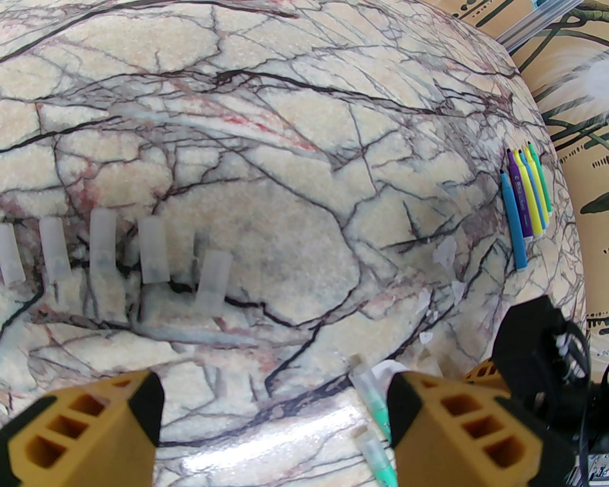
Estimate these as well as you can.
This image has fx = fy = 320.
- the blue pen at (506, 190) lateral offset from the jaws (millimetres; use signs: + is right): 279
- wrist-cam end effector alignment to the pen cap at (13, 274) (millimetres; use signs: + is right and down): [-145, -1]
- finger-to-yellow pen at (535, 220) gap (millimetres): 408
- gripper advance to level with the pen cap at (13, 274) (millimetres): 52
